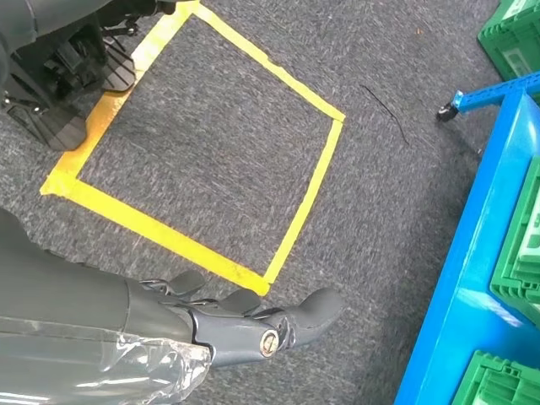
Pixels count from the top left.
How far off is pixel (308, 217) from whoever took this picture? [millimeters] 738 millimeters.
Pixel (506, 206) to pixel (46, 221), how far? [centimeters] 80.2 centimeters.
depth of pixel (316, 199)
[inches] 29.6 inches.
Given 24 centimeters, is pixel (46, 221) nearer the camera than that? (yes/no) No.
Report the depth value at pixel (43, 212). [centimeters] 51.1 centimeters.
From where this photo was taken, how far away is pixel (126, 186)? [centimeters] 57.3 centimeters.
